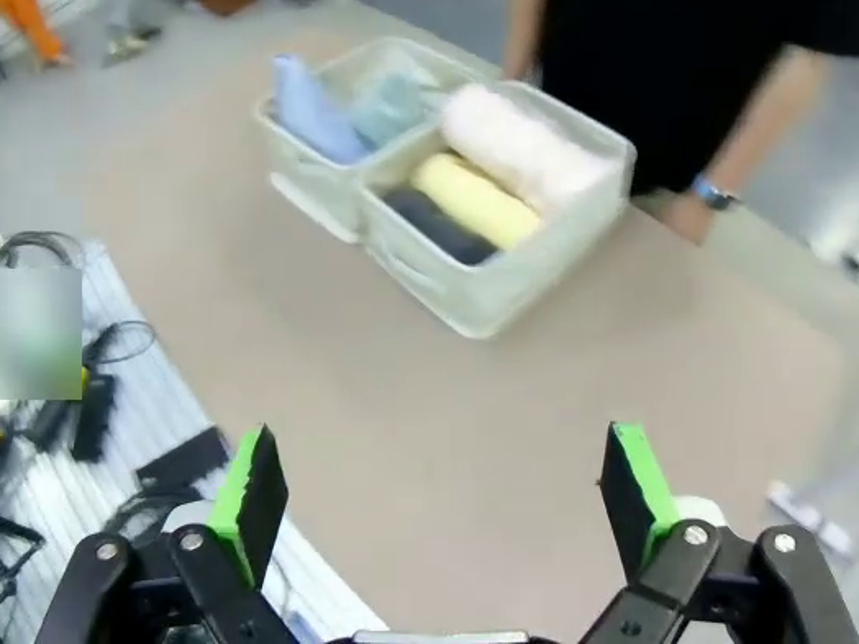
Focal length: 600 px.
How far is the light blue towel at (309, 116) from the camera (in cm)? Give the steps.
Actual span: about 7.4 cm
Edge pixels: (292, 132), (332, 97)
Span in the image = sqrt((332 - 292)^2 + (132 - 97)^2) = 53 px
Distance from the camera = focal length * actual span / span in the image = 600 * 7.4 / 53 = 83.8 cm
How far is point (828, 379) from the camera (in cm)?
62.9
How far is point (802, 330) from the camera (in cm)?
67.3
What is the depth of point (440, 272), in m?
0.636
